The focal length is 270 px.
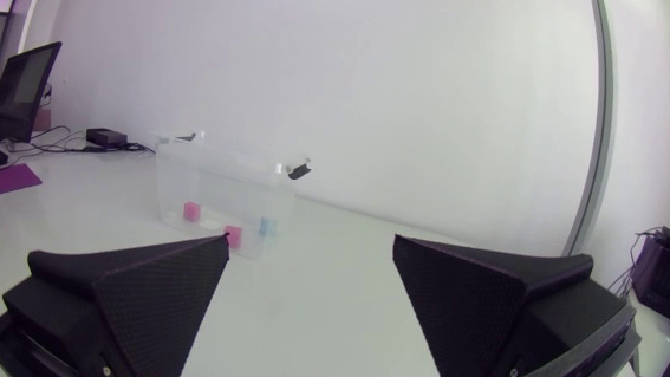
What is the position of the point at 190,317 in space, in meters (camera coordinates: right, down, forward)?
(-0.044, 0.041, 0.069)

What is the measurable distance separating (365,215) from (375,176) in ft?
0.393

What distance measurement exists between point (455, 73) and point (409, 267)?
0.760 metres

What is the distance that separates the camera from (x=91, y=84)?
94.3 cm

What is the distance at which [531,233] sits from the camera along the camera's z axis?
0.734 meters

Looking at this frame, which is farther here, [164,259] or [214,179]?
[214,179]

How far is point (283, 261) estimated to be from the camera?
459 millimetres

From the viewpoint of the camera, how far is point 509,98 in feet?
2.166

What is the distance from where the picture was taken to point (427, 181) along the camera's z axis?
2.516 ft

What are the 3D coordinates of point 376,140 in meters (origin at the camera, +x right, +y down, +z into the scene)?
(0.121, -0.140, 0.768)

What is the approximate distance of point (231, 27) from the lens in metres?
0.767

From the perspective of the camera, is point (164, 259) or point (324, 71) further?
point (324, 71)

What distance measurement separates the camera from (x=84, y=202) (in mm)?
401

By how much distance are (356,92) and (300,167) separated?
40.0 centimetres

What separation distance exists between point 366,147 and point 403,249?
0.697 meters

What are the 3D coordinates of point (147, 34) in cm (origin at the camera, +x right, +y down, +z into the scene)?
(-82.7, -67.9, 83.2)

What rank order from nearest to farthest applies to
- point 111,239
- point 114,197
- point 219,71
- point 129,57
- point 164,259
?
point 164,259
point 111,239
point 114,197
point 219,71
point 129,57

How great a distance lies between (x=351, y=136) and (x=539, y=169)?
2.070 ft

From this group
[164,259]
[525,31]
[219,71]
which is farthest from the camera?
[219,71]

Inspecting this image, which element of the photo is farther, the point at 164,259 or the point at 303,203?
the point at 303,203

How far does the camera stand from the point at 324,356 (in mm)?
271

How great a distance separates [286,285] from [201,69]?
0.831 meters

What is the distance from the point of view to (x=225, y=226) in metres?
0.431
